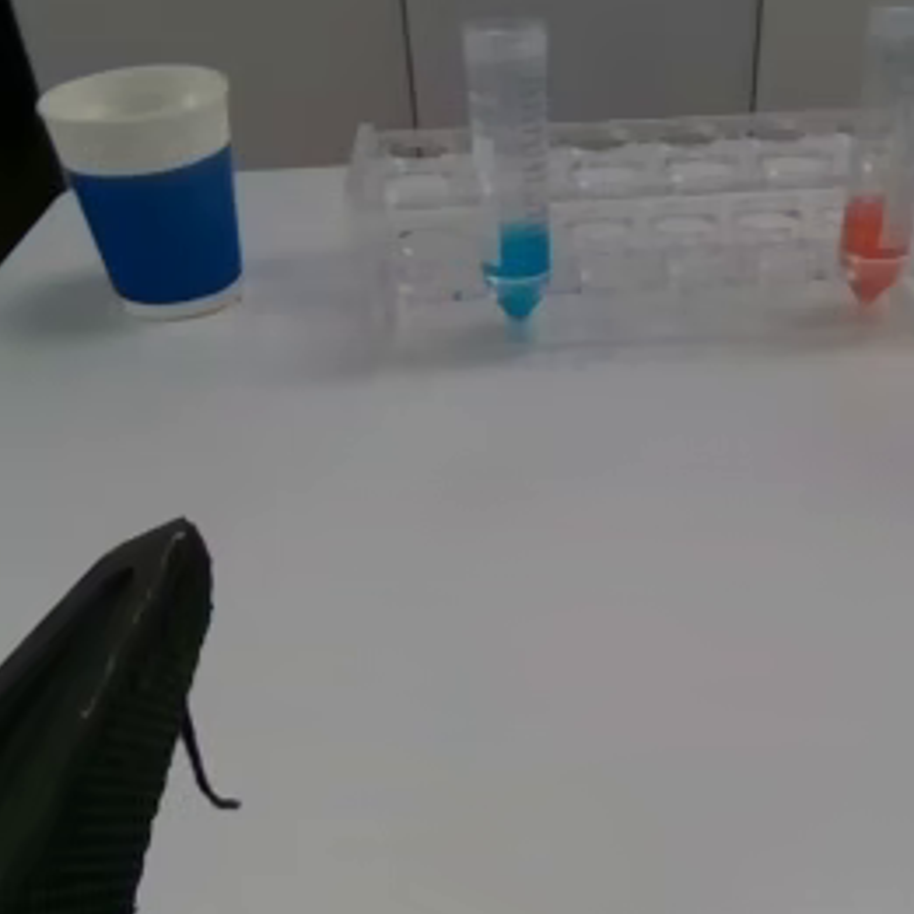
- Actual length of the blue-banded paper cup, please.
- Probably 10.4cm.
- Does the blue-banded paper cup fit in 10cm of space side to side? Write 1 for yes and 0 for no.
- 1
